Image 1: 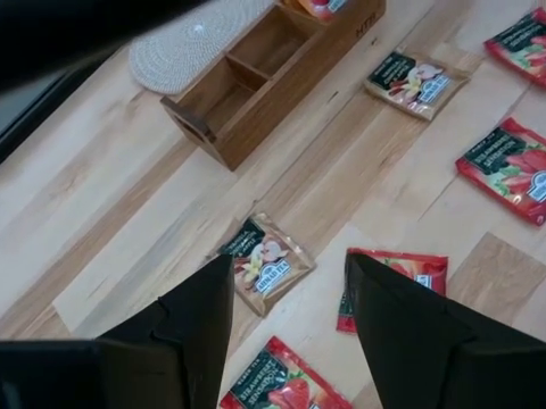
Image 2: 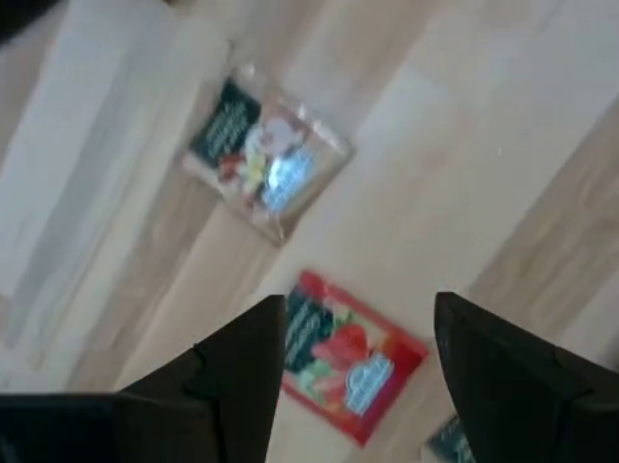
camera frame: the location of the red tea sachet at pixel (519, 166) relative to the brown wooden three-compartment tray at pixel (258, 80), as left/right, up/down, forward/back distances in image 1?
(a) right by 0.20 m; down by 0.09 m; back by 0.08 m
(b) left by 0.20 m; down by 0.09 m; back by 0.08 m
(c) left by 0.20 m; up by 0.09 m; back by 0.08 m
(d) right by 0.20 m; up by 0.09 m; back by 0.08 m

(a)

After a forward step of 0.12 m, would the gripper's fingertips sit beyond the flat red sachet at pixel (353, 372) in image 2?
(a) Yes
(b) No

(a)

